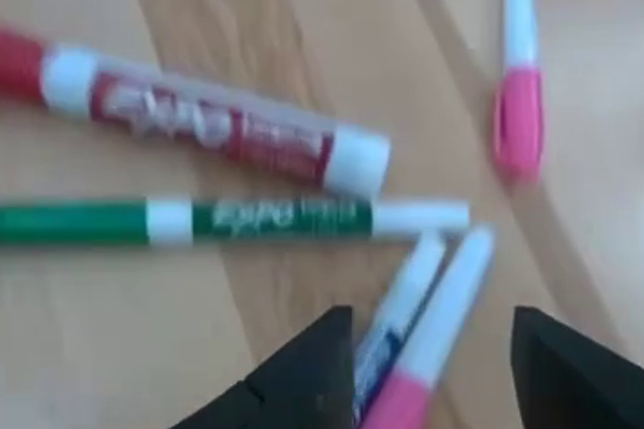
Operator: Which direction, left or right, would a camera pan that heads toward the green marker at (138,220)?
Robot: left
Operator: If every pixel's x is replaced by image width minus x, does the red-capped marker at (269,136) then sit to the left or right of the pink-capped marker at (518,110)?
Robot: right
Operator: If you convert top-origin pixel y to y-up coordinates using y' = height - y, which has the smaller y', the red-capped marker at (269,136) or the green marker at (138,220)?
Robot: the green marker
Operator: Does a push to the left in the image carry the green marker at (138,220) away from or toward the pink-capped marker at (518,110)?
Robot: away from
